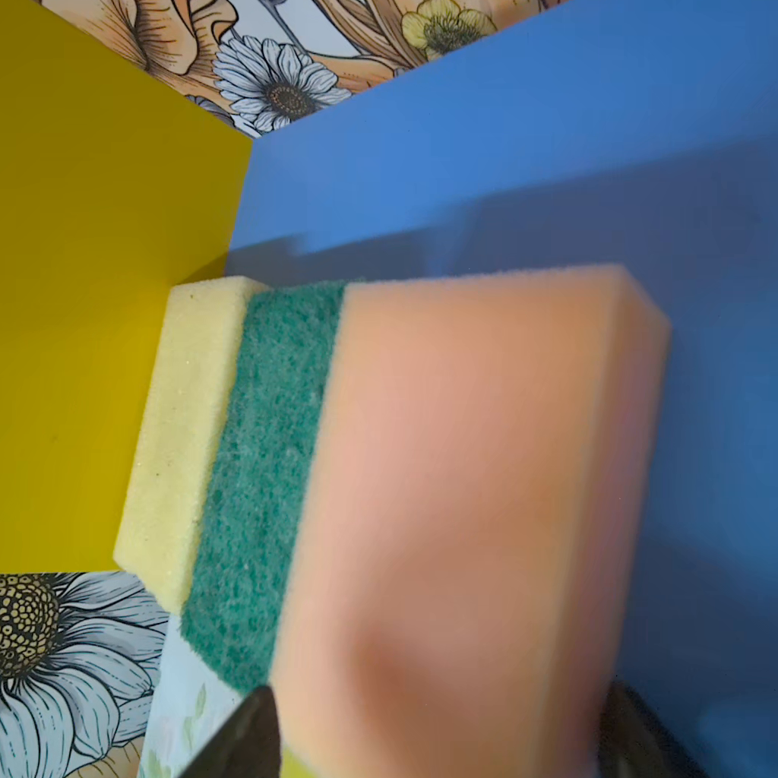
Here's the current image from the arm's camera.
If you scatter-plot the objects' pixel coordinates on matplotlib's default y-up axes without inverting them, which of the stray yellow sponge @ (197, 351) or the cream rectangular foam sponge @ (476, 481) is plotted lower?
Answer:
The stray yellow sponge
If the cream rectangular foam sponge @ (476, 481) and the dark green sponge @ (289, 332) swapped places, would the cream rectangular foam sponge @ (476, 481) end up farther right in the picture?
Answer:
No
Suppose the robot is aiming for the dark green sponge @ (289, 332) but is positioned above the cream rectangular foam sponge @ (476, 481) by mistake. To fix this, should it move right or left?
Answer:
Left
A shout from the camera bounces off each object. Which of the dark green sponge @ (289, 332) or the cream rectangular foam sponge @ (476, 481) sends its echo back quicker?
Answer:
The cream rectangular foam sponge
